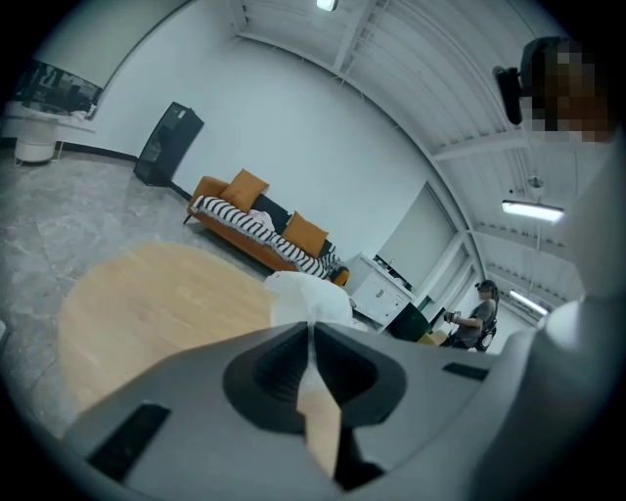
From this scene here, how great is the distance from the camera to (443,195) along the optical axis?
210.0 centimetres

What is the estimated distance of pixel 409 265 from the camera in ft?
8.298

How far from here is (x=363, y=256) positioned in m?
2.012

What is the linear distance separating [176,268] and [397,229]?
2721mm

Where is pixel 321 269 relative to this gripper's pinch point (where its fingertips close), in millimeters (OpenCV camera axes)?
(101, 157, 1420)

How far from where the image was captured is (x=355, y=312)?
2.090 metres

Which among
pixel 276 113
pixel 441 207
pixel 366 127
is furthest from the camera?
pixel 441 207

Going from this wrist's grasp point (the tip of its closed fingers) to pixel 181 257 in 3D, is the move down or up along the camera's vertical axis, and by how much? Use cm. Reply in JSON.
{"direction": "up", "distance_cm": 3.1}

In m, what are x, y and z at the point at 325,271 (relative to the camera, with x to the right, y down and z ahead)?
(0.152, 0.235, 1.553)

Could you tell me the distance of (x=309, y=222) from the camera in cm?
176.0

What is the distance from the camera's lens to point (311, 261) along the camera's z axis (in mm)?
1563

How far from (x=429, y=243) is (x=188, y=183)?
4191mm

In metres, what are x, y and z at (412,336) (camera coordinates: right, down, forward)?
(1.755, 1.503, 2.048)

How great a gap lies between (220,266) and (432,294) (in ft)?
13.711

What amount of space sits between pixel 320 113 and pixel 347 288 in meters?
2.369

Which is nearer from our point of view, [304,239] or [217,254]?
[217,254]

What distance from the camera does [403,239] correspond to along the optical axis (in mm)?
2354

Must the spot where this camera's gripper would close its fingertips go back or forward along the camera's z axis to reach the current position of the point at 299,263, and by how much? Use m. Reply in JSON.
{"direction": "forward", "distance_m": 1.247}

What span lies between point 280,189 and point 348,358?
1936 mm

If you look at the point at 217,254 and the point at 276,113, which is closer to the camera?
the point at 217,254

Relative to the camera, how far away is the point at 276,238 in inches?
58.01

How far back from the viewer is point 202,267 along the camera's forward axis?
0.364 m

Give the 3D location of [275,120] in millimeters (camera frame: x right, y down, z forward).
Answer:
(-452, -1644, 1506)

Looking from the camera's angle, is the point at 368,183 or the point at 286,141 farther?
the point at 368,183

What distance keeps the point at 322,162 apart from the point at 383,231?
1.338m

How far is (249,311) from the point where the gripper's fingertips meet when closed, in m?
0.315

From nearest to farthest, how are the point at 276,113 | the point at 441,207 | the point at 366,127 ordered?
1. the point at 276,113
2. the point at 366,127
3. the point at 441,207
